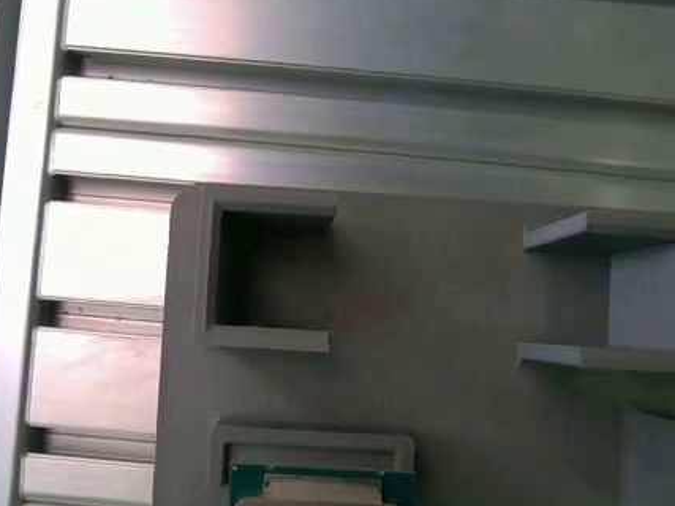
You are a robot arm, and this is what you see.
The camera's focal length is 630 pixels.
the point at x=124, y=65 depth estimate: 0.20 m
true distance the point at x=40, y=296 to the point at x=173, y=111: 0.07 m
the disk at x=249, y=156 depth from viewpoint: No disk in this image
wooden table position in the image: Not in view
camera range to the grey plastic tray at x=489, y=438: 0.19 m
